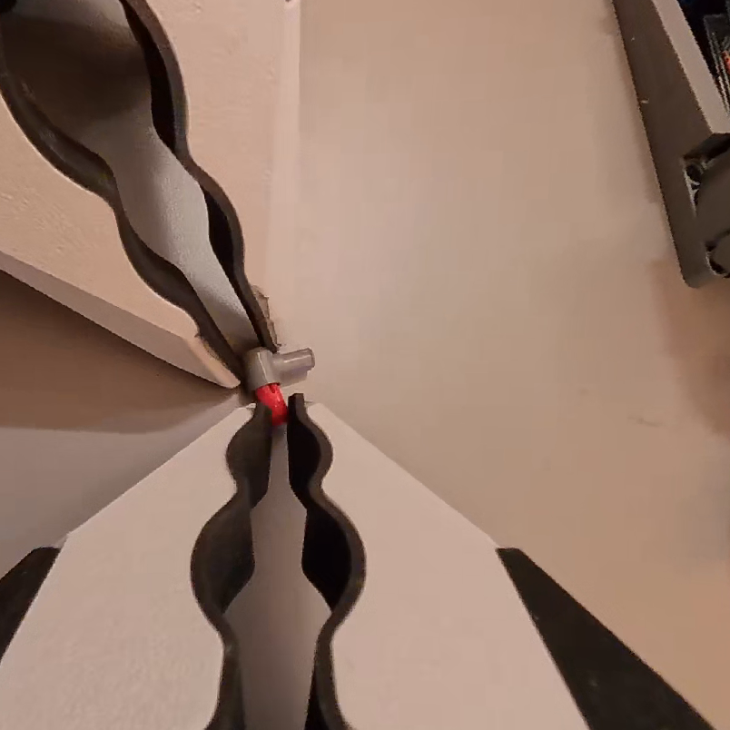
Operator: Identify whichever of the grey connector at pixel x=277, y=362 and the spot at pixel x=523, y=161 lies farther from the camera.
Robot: It would be the spot at pixel x=523, y=161.
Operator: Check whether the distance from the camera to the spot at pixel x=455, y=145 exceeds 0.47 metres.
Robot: No
